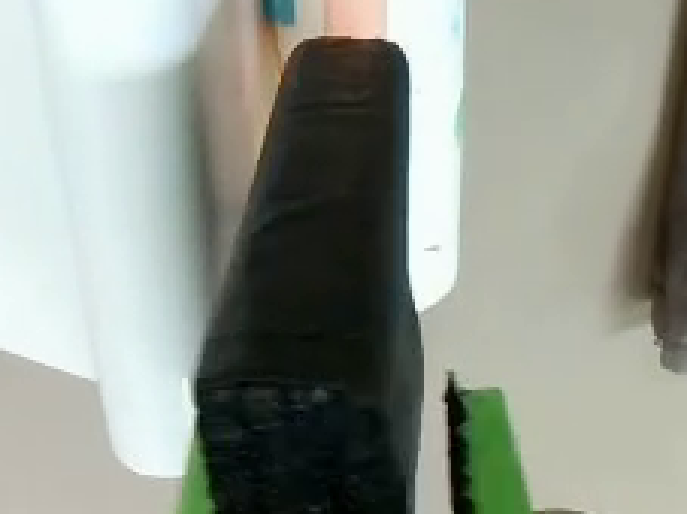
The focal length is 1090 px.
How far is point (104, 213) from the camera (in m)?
0.17
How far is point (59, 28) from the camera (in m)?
0.16
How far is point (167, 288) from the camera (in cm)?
18.3
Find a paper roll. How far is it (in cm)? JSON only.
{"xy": [116, 16], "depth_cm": 15.8}
